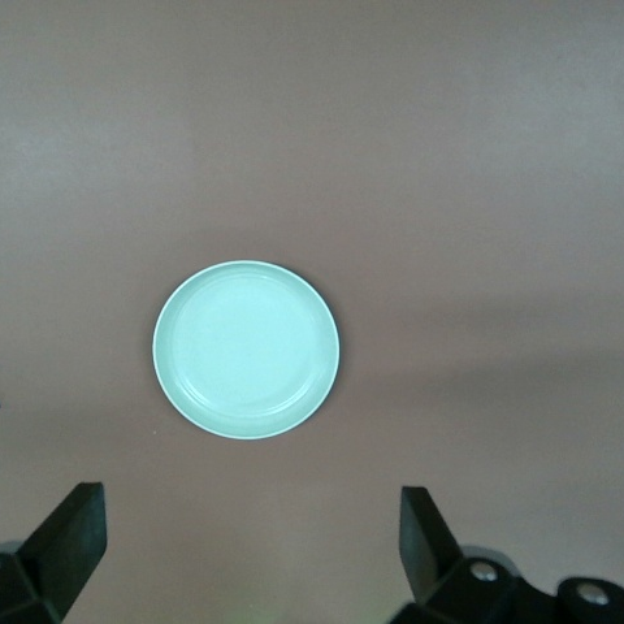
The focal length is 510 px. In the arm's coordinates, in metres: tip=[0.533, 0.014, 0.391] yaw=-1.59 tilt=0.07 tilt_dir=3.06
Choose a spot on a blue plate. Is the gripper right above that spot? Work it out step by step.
Blue plate: pixel (245, 332)
Where the gripper would land: (278, 304)
Gap right in the picture ≈ -0.037 m
Gap up in the picture ≈ -0.031 m
Picture right, in the arm's axes = (cos(yaw), sin(yaw)) = (cos(-1.59), sin(-1.59)) = (-0.019, -1.000)
Picture up, in the arm's axes = (-sin(yaw), cos(yaw)) = (1.000, -0.019)
Move = gap right × picture right + gap up × picture up = -0.037 × (-0.019, -1.000) + (-0.031) × (1.000, -0.019) = (-0.030, 0.038) m
Target = tip + move = (0.533, 0.014) + (-0.030, 0.038) = (0.503, 0.052) m
Distance to move = √((-0.030)² + 0.038²) = 0.048 m
Lined up (within 0.02 m)? 0.048 ≥ 0.02, so no
